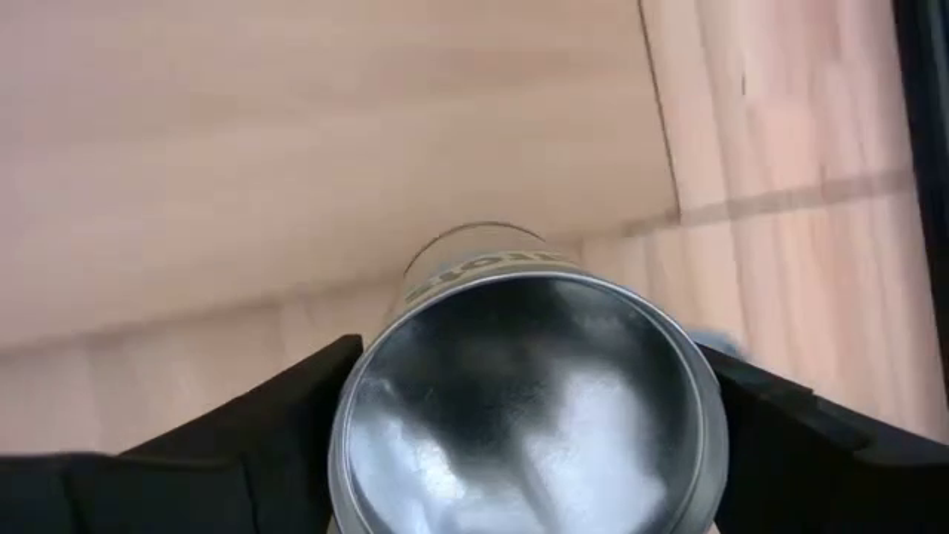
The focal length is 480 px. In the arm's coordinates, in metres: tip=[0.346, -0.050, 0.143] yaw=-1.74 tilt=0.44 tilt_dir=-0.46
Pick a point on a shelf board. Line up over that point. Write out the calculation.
Shelf board: pixel (297, 120)
Spot straight below the gripper: (517, 351)
Gap right in the picture ~ -0.073 m
Gap up in the picture ~ 0.088 m
Picture right, in the arm's axes = (cos(yaw), sin(yaw)) = (cos(-1.74), sin(-1.74)) = (-0.168, -0.986)
Picture up, in the arm's axes = (-sin(yaw), cos(yaw)) = (0.986, -0.168)
Move = gap right * picture right + gap up * picture up = -0.073 * (-0.168, -0.986) + 0.088 * (0.986, -0.168) = (0.099, 0.057) m
Goal = tip + move = (0.346, -0.050) + (0.099, 0.057) = (0.445, 0.007) m
Distance to move = sqrt(0.099**2 + 0.057**2) = 0.114 m
Lined up before moving (within 0.02 m)? 0.114 >= 0.02, so no
